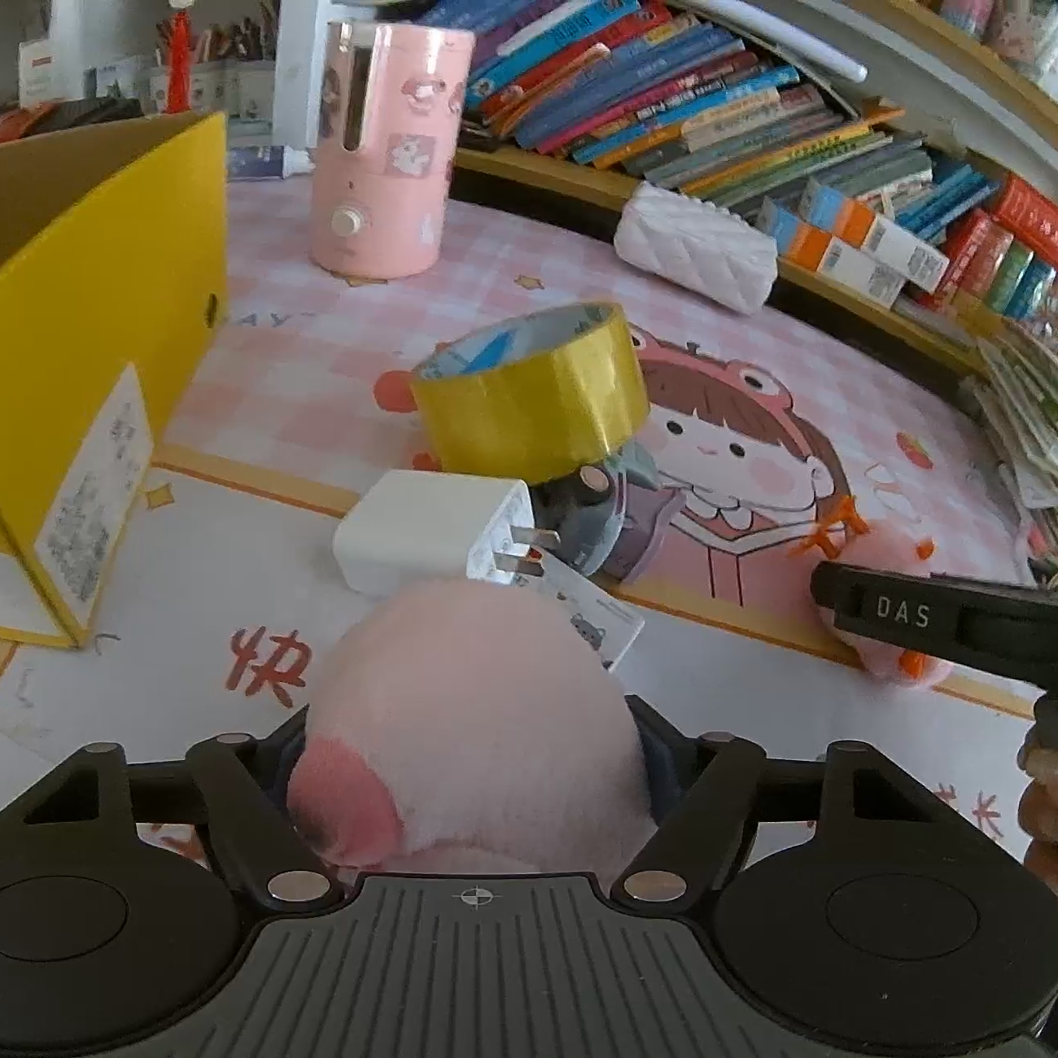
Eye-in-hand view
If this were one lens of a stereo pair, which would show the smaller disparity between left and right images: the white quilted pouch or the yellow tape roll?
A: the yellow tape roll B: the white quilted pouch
B: the white quilted pouch

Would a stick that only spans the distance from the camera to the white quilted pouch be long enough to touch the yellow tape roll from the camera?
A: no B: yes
B: yes

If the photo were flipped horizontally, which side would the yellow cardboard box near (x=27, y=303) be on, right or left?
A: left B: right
B: right

